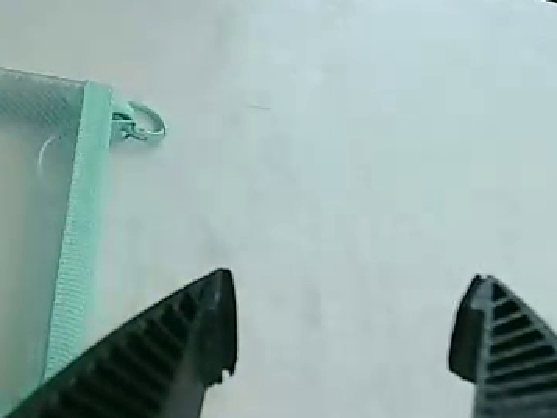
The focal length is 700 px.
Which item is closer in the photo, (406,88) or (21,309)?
(21,309)

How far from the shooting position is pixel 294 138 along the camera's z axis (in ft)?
1.054

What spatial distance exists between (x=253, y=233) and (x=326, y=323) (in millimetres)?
47

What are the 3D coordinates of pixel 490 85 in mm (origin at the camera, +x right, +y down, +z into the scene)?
(119, -70, 391)

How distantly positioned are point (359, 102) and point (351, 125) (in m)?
0.020

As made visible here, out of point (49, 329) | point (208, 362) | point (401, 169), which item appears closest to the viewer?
point (208, 362)

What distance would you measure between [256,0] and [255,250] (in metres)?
0.170

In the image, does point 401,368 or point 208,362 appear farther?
point 401,368

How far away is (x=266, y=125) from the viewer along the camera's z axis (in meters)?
0.322

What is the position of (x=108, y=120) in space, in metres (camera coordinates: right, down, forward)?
(-0.070, -0.036, 0.290)

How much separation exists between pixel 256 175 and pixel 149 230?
0.184ft

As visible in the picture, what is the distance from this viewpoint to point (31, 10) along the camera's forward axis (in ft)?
1.086

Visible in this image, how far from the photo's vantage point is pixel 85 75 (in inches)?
12.30

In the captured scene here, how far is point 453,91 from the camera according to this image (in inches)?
14.90

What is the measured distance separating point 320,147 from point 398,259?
0.216 feet

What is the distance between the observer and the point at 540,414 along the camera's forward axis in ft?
0.303

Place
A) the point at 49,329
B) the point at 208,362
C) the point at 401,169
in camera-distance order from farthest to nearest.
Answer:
the point at 401,169, the point at 49,329, the point at 208,362

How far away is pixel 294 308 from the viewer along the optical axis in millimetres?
263

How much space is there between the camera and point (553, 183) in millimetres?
350

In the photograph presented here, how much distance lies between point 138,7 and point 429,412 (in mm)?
238

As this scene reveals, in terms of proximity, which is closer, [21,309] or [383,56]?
[21,309]

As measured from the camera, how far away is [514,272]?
304 mm

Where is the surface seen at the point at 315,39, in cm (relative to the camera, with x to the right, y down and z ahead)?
(2.0, -9.1, 37.5)
